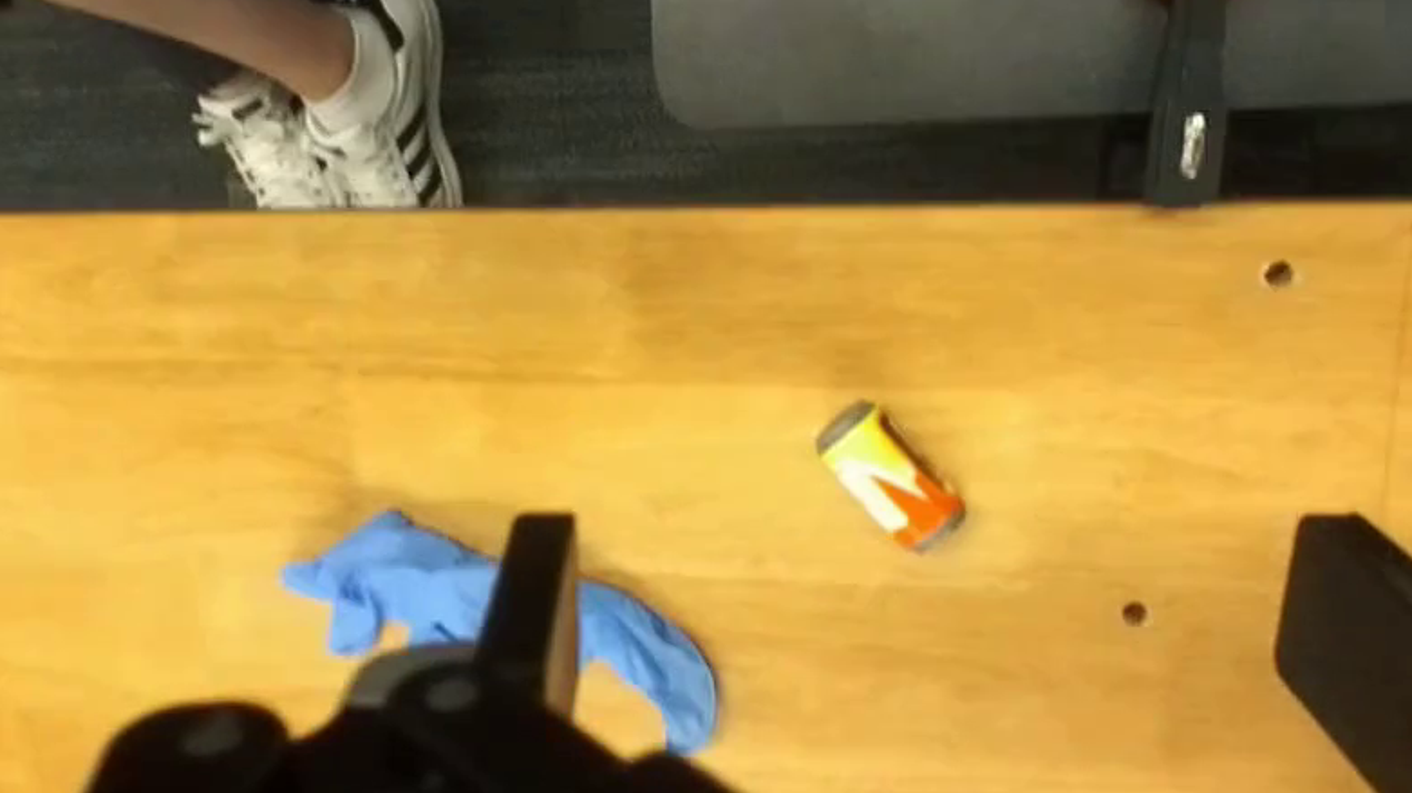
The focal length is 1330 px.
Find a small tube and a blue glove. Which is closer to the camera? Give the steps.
Small tube: at (890, 477), depth ≈ 46.4 cm
Blue glove: at (411, 587), depth ≈ 52.5 cm
Compare the depths: 46.4 < 52.5
Answer: small tube
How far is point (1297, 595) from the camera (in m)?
0.160
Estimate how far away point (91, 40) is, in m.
1.300
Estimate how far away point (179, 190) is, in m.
1.319
